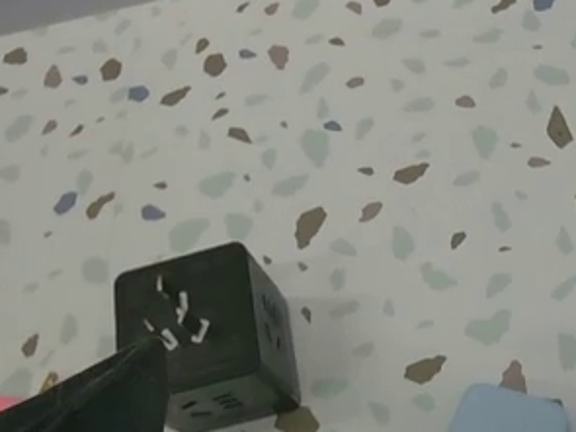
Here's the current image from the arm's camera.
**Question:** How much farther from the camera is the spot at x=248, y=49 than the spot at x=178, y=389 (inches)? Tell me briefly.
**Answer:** About 6.9 inches further away.

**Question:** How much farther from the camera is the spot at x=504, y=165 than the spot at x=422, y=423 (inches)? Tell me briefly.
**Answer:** About 2.2 inches further away.

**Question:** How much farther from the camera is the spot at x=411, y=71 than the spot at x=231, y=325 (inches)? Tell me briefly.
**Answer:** About 4.8 inches further away.

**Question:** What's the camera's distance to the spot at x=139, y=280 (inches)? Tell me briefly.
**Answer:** 13.1 inches from the camera.

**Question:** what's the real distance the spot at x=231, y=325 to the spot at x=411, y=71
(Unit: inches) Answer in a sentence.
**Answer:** I get 7.8 inches.

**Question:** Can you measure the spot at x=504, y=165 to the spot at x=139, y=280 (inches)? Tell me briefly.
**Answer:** Around 7.3 inches, point to point.

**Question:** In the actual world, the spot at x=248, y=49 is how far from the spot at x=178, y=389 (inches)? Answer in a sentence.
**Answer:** My estimate is 9.6 inches.

